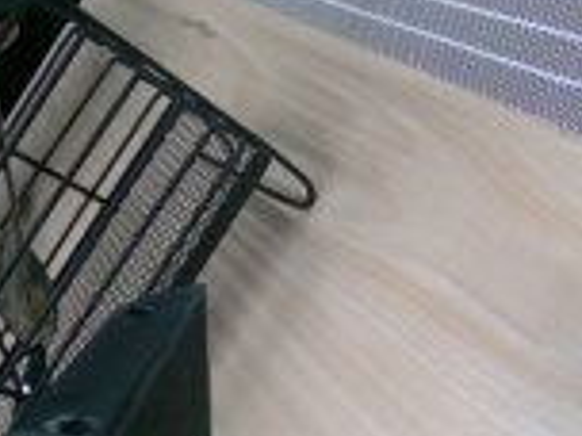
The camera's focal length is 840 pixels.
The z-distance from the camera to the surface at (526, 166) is 22.3cm.
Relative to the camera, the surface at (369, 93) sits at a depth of 29.0cm.
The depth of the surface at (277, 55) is 34.7cm.
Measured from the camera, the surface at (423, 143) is 25.8cm away.
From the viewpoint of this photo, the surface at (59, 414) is 7.2cm away.
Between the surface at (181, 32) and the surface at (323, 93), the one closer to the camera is the surface at (323, 93).
